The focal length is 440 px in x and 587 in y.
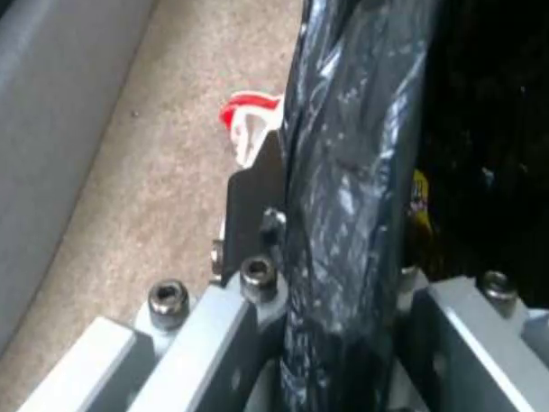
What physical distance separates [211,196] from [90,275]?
0.499 ft

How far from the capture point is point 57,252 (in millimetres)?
505

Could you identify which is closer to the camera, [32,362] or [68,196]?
[32,362]

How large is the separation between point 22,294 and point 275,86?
35.2 centimetres

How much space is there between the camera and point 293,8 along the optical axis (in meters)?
0.630

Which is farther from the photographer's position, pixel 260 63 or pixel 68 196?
pixel 260 63

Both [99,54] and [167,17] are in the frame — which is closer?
[99,54]

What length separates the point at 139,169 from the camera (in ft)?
1.786

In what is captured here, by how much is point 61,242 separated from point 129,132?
0.456 feet

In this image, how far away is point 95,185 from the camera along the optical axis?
544 millimetres

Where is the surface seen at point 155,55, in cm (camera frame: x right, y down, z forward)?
(-17.9, -17.0, 64.0)

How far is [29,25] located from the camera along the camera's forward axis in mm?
426

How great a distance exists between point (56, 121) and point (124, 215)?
0.369ft

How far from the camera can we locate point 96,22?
20.93 inches

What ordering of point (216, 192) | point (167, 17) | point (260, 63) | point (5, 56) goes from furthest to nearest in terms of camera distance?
point (167, 17) > point (260, 63) > point (216, 192) > point (5, 56)

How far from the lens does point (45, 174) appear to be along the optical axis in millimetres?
470

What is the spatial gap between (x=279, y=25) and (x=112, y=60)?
0.772 feet

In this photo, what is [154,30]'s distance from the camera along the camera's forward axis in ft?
2.189

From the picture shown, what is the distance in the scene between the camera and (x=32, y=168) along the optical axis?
44.8 centimetres

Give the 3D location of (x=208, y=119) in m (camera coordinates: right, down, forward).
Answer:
(-0.086, -0.085, 0.564)

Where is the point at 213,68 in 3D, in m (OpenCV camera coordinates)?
(-0.087, -0.145, 0.605)

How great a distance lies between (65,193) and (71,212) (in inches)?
0.95

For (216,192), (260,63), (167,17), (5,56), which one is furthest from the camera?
(167,17)
